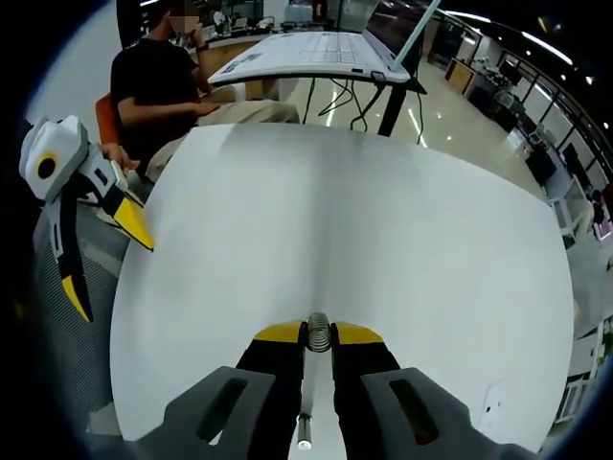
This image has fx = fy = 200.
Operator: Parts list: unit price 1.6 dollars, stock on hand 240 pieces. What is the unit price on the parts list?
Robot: The unit price is 1.6 dollars.
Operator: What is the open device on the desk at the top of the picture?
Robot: It is a white laptop.
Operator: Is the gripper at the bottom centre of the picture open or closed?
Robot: It is closed, with its yellow tips gripping a small object.
Operator: Work out how far point x=227, y=325 is from the spring at x=318, y=331.
Robot: A straight line from point x=227, y=325 to the spring at x=318, y=331 would be 128 mm long.
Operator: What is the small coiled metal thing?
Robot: A metal spring.
